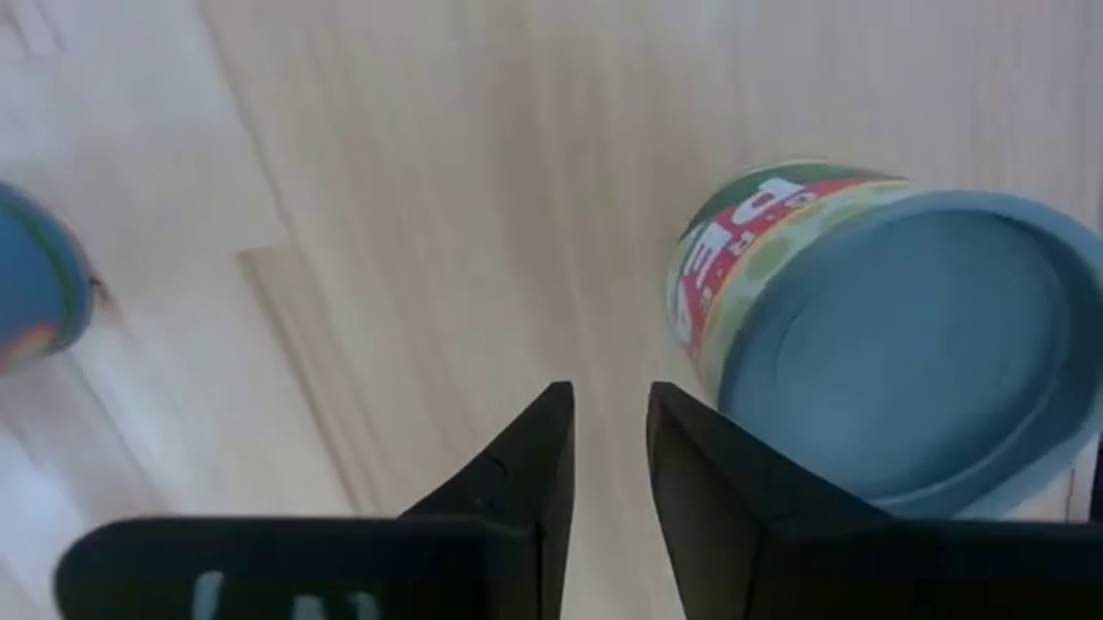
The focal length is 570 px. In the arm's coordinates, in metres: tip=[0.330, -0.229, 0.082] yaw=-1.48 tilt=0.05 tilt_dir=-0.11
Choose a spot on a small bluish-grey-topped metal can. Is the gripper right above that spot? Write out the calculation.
Small bluish-grey-topped metal can: pixel (47, 291)
Spot straight below the gripper: (585, 294)
Gap right in the picture ~ -0.166 m
Gap up in the picture ~ 0.005 m
Picture right, in the arm's axes = (cos(yaw), sin(yaw)) = (cos(-1.48), sin(-1.48)) = (0.091, -0.996)
Picture up, in the arm's axes = (-sin(yaw), cos(yaw)) = (0.996, 0.091)
Move = gap right * picture right + gap up * picture up = -0.166 * (0.091, -0.996) + 0.005 * (0.996, 0.091) = (-0.010, 0.166) m
Target = tip + move = (0.330, -0.229) + (-0.010, 0.166) = (0.320, -0.063) m
Length of the move = sqrt((-0.010)**2 + 0.166**2) = 0.166 m
Lined up (within 0.02 m)? 0.166 >= 0.02, so no
